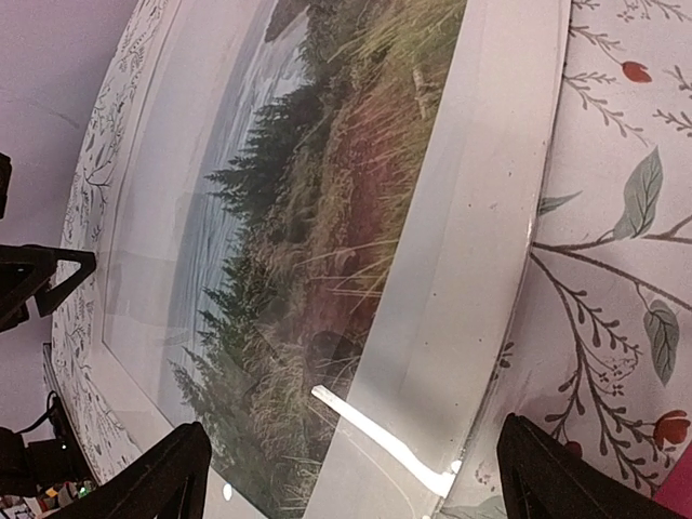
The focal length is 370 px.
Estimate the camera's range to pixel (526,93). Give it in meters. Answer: 0.10
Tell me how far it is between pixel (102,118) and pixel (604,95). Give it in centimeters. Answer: 45
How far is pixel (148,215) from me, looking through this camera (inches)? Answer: 9
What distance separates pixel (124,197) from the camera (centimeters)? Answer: 26
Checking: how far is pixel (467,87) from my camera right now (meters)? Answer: 0.11
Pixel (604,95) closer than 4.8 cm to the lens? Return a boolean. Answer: false
